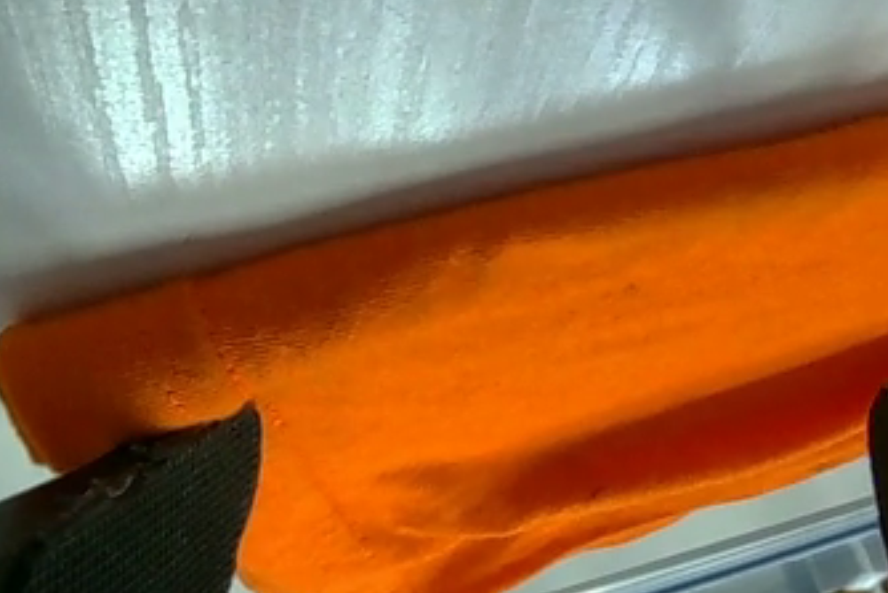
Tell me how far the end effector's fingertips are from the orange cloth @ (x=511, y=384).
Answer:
About 0.020 m
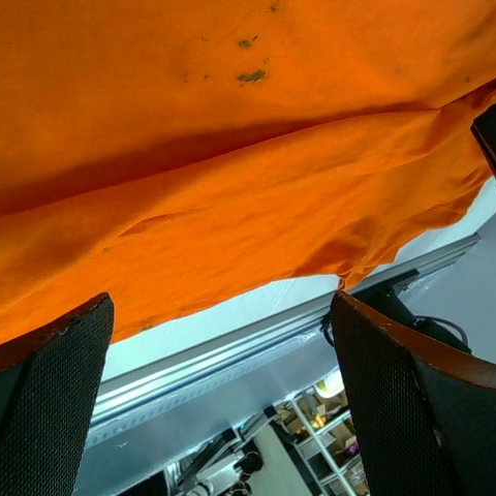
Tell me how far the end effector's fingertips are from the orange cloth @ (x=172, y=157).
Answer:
About 0.066 m
